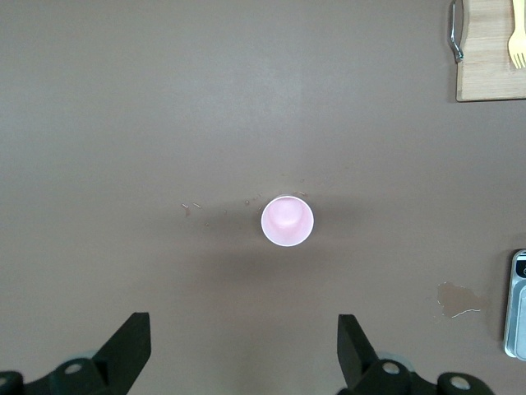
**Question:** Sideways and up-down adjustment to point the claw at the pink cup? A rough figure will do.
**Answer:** right: 5cm and up: 0cm

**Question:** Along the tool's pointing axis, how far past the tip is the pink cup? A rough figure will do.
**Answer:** 37cm

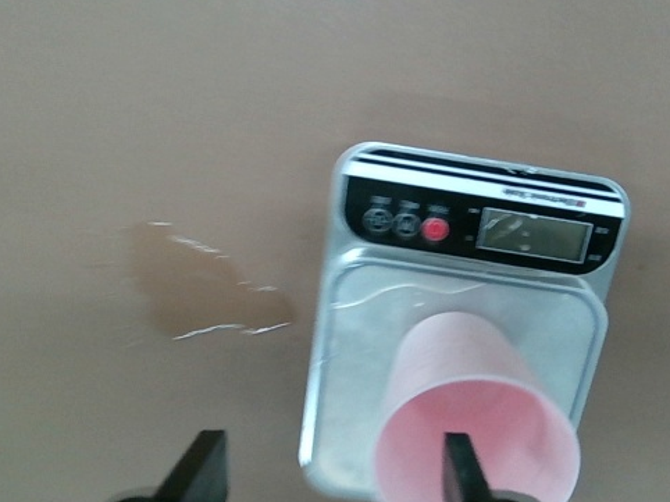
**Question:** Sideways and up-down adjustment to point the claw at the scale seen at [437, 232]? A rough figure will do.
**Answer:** right: 4cm and up: 6cm

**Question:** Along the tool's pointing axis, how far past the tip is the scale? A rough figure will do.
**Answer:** 11cm

